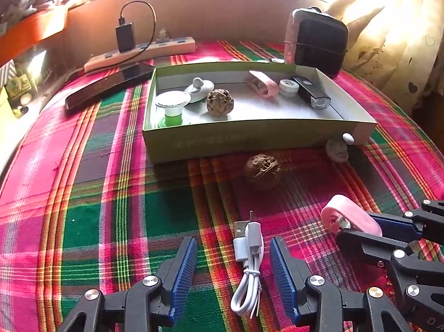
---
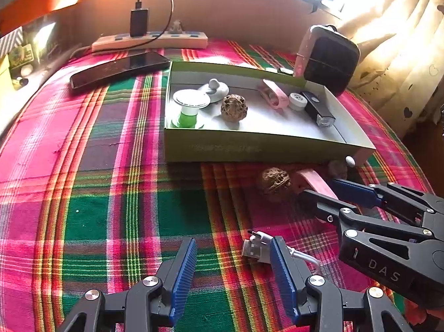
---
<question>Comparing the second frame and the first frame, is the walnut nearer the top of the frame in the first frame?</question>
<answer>No.</answer>
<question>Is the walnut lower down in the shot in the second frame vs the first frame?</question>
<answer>No.</answer>
